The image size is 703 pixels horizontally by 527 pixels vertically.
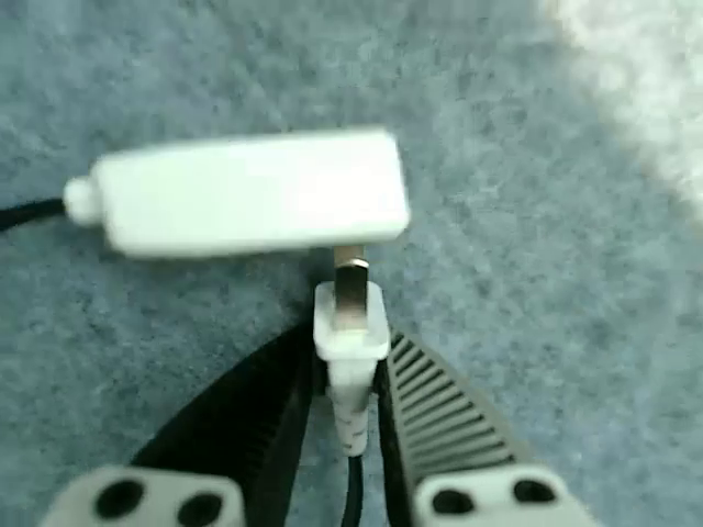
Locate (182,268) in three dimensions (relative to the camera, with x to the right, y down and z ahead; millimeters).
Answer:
(-37, 1, 109)

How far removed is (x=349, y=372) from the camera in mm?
110

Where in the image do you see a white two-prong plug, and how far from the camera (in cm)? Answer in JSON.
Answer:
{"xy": [348, 324], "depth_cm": 10.4}

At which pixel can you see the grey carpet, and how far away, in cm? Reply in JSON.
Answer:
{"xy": [570, 328], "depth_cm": 12.0}

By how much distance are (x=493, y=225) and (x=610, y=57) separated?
3.8 centimetres

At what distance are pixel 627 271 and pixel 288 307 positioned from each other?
0.256 ft

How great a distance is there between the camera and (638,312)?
0.12 metres

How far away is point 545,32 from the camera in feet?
0.30

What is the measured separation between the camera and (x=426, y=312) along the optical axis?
4.56 inches

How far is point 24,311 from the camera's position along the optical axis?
0.366ft

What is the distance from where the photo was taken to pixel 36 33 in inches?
3.47

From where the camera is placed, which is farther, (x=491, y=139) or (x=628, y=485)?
(x=628, y=485)

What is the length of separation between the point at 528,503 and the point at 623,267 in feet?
0.21

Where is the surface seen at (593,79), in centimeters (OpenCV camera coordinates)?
(4.7, -3.6, 9.6)

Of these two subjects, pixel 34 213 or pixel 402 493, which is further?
pixel 34 213

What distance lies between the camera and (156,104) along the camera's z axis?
0.309ft

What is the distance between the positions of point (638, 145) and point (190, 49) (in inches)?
3.54

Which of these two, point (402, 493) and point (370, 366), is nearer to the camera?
point (402, 493)

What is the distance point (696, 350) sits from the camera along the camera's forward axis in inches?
4.87

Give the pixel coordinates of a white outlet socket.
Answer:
[247,204]
